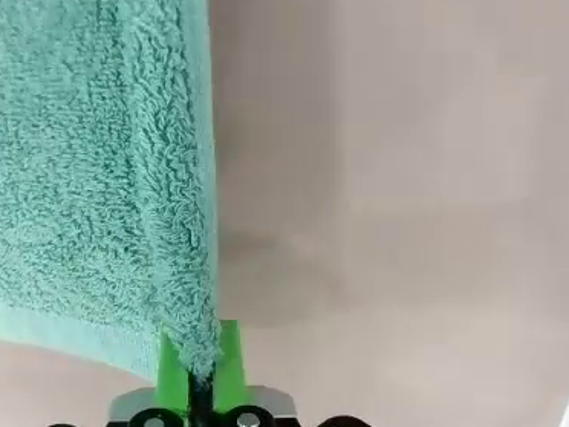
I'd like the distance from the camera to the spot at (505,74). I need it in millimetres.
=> 166
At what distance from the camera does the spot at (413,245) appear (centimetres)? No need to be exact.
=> 19
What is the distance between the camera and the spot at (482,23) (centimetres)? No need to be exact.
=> 16
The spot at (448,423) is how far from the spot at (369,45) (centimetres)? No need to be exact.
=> 16
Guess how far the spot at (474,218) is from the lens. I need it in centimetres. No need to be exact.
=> 18
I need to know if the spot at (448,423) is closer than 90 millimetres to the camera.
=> Nope.
